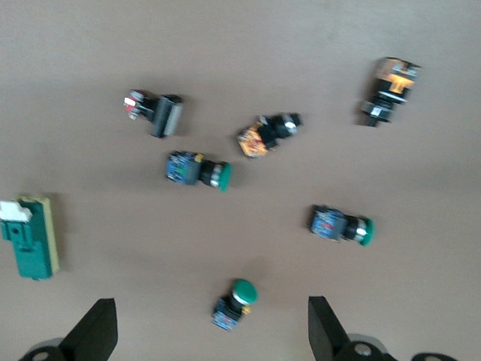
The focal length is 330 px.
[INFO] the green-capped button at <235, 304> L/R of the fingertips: right
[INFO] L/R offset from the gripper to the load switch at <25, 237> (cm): 26 to the left
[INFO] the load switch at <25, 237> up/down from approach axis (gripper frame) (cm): 4 down
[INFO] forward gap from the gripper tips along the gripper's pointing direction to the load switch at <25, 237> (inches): 11
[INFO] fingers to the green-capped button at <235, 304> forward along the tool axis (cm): 30
